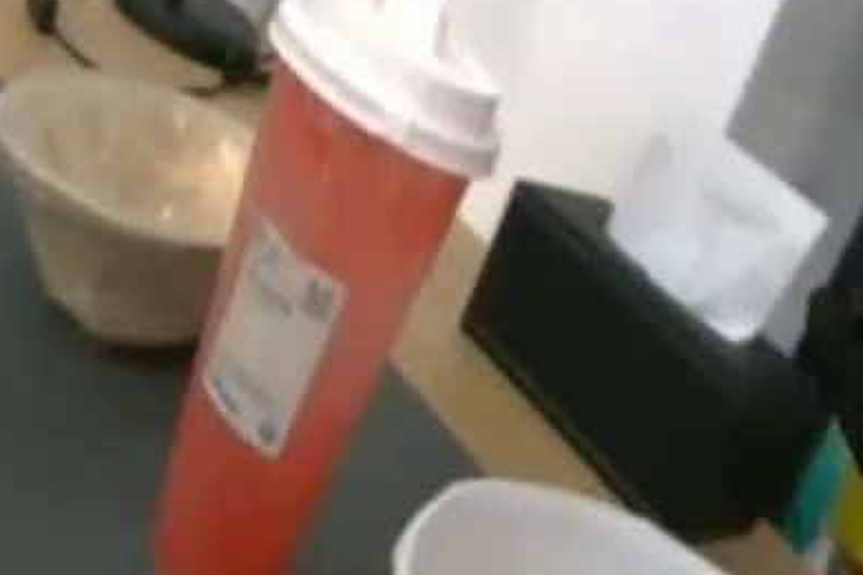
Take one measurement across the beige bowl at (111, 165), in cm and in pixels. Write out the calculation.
Actual span ≈ 13.5 cm
Endpoints: (77, 317), (131, 82)
Span in the image = √((131 − 77)² + (317 − 82)²) = 241 px
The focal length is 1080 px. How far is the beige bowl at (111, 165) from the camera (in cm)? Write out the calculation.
Distance from the camera = focal length × actual span / span in the image = 1080 × 13.5 / 241 = 60.5 cm
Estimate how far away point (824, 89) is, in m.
0.878
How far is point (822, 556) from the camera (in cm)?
97.4
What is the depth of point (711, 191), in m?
0.749
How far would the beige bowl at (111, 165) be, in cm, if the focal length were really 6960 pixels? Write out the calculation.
Distance from the camera = focal length × actual span / span in the image = 6960 × 13.5 / 241 = 389.9 cm
